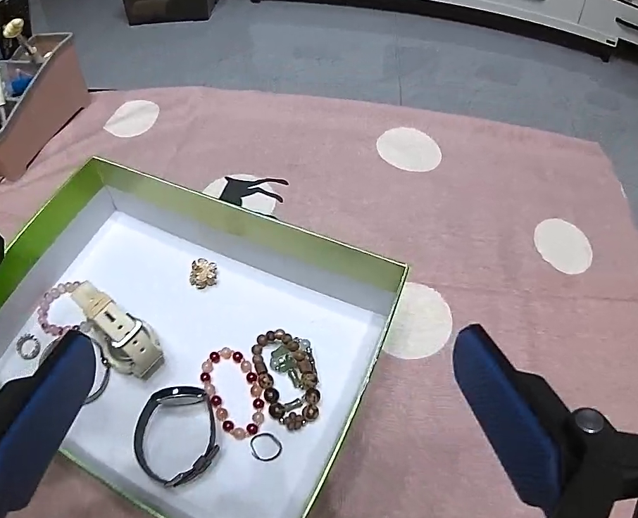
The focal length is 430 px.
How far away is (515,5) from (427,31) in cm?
41.9

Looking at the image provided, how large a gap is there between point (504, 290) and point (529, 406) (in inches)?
11.94

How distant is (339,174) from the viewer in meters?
0.431

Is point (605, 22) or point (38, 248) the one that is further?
point (605, 22)

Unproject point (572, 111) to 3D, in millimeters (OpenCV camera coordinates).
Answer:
(919, -490, 1293)

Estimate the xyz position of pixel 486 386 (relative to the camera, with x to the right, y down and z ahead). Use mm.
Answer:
(42, 33, 100)

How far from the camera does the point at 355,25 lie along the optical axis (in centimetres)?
150.9

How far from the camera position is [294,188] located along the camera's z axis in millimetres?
417

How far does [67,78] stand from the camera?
434 mm

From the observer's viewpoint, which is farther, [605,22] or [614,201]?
[605,22]

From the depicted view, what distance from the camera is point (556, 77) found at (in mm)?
1410

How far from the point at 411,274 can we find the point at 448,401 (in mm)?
114

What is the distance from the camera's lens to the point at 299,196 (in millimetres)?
412

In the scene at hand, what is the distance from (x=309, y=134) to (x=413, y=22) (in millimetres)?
1422

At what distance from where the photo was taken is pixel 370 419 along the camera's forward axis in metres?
0.297

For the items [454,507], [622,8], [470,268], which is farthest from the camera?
[622,8]

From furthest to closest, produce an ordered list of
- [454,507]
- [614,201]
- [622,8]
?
[622,8] → [614,201] → [454,507]

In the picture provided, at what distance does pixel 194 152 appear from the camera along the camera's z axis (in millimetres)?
441

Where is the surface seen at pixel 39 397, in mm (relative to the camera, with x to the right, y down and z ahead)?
(-60, 33, 78)

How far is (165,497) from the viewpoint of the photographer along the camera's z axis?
0.252 m

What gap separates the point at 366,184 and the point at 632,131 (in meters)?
1.460

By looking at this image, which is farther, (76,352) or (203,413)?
(203,413)

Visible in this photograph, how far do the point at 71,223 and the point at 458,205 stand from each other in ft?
1.191
